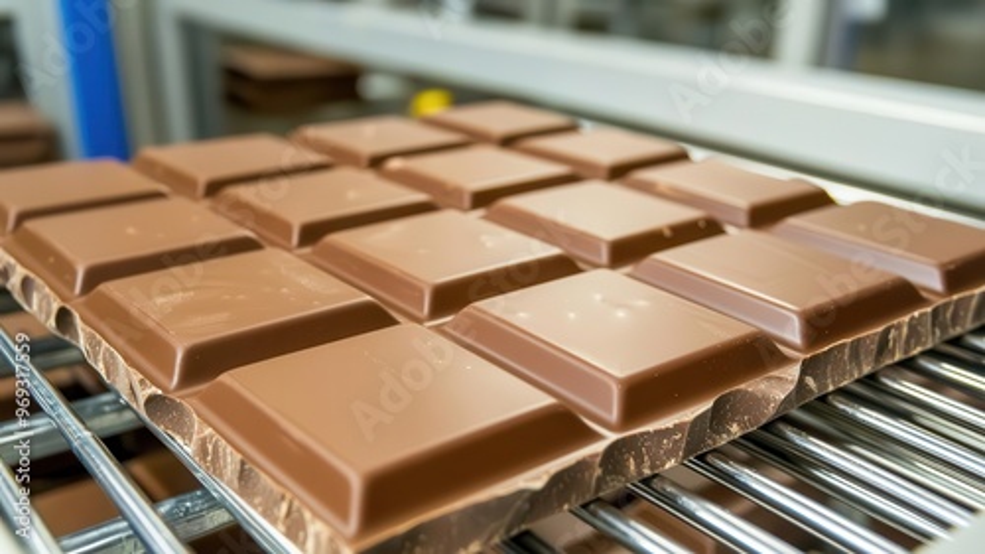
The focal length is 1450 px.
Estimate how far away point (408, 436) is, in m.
0.144
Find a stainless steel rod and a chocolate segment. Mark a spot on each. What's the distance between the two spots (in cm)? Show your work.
Stainless steel rod: pixel (790, 505), depth: about 15.1 cm
Chocolate segment: pixel (385, 424), depth: about 14.6 cm
Offset across the image: about 4.3 cm
Depth offset = 15.1 - 14.6 = 0.5 cm
Total distance = sqrt(offset across the image^2 + depth offset^2) = sqrt(4.3^2 + 0.5^2) = 4.3 cm
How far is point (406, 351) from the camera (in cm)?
16.2
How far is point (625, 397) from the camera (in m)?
0.154
